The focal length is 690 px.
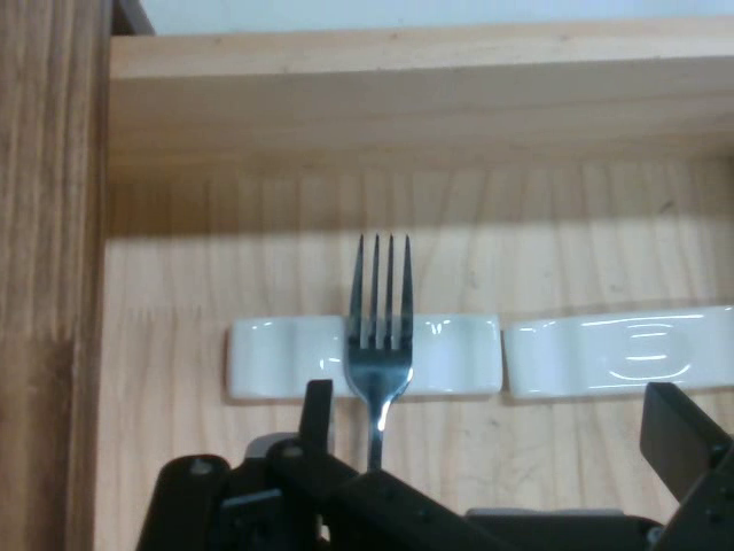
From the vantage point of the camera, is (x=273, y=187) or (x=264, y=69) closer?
(x=264, y=69)

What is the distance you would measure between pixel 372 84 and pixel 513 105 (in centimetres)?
5.7

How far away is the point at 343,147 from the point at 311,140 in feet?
0.05

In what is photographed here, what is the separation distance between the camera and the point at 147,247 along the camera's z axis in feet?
1.02

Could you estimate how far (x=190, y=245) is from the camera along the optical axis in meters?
0.31

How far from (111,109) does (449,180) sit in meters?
0.15

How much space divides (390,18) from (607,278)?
0.549 ft

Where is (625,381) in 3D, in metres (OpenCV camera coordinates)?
(0.106, 0.044, 0.288)

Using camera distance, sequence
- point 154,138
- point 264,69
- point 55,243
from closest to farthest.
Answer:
1. point 55,243
2. point 264,69
3. point 154,138

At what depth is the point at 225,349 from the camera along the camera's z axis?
30.0cm

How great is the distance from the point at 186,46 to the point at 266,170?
0.09 m

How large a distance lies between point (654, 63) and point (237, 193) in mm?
179

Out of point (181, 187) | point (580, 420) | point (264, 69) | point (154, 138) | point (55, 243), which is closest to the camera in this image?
point (55, 243)

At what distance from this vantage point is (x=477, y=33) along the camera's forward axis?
234 mm

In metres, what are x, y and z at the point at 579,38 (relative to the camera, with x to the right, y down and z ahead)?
(0.071, -0.079, 0.234)

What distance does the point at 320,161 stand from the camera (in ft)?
1.00

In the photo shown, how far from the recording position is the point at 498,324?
0.29m

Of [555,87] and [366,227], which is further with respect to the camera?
[366,227]

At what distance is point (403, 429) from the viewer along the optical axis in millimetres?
293

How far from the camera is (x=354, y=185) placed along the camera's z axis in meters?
0.32

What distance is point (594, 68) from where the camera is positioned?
0.24 m

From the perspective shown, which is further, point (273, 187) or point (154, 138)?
point (273, 187)

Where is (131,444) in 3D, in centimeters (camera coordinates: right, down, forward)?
(-9.8, 7.1, 29.0)
